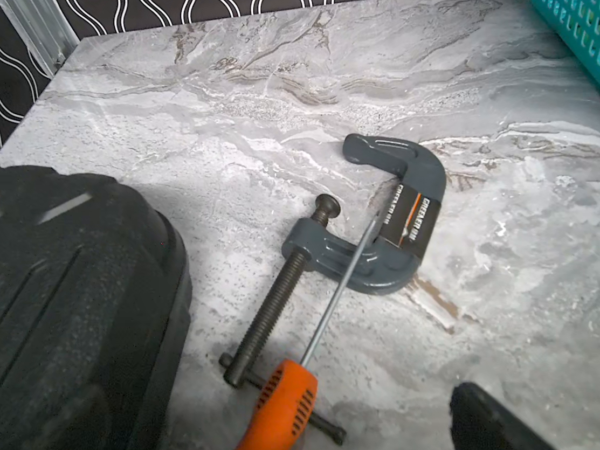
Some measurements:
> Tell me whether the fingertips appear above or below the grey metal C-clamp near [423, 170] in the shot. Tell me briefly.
In the shot, the fingertips are below the grey metal C-clamp near [423, 170].
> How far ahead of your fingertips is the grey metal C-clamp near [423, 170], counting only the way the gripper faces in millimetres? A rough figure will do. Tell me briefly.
It's 125 millimeters.
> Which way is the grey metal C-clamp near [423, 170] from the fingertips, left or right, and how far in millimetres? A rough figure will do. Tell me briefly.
79 millimeters to the right, more or less.
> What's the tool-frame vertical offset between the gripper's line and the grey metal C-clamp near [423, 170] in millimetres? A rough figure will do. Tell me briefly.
Target offset 12 millimeters up.
